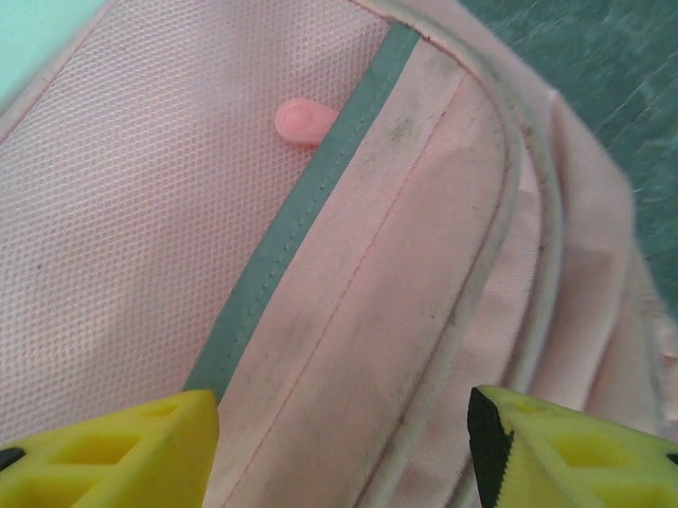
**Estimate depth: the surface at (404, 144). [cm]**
12.3 centimetres.

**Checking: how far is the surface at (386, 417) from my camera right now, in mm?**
I'd estimate 106 millimetres.

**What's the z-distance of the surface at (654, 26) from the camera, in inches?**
Roughly 8.7 inches from the viewpoint.

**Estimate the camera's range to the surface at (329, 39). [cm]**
13.6 centimetres.

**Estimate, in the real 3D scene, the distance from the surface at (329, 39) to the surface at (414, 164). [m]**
About 0.053 metres.

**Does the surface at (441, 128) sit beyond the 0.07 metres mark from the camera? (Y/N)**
Y.

